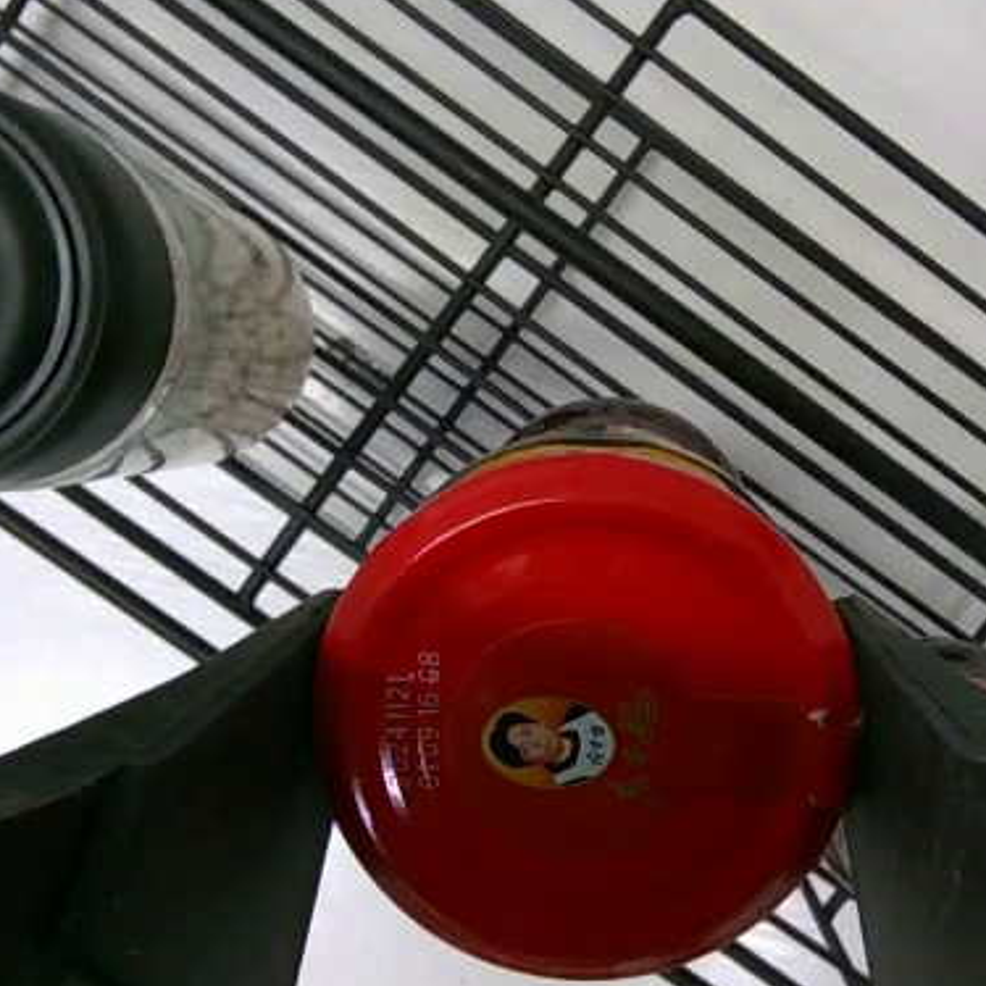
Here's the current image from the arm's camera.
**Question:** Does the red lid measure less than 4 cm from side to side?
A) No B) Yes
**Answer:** A)

